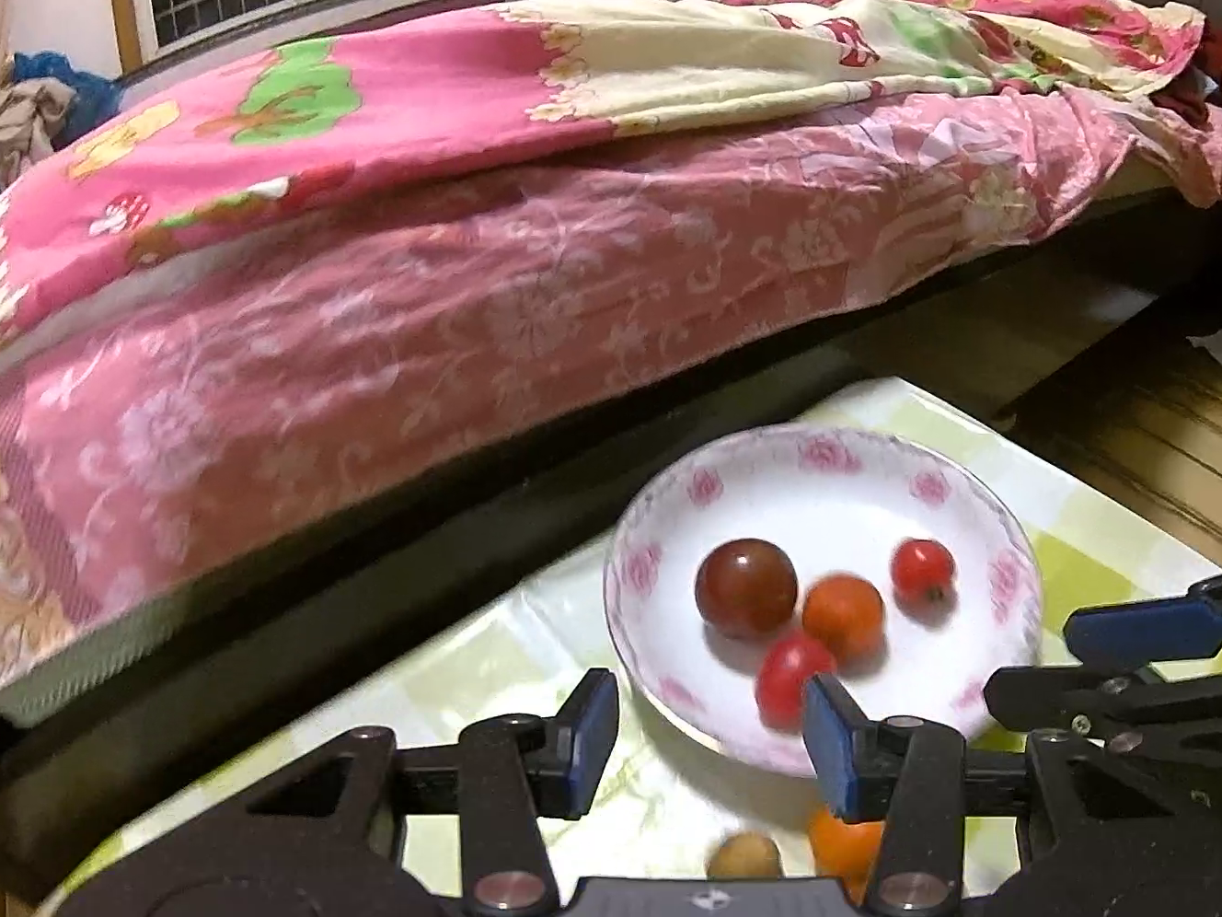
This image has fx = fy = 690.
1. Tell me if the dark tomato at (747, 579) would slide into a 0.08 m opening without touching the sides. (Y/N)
Y
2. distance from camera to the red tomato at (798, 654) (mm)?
250 mm
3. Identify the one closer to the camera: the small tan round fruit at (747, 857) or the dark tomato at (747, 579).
the small tan round fruit
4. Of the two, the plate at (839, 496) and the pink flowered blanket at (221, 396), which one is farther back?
the plate
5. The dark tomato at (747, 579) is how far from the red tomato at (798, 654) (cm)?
3.5 cm
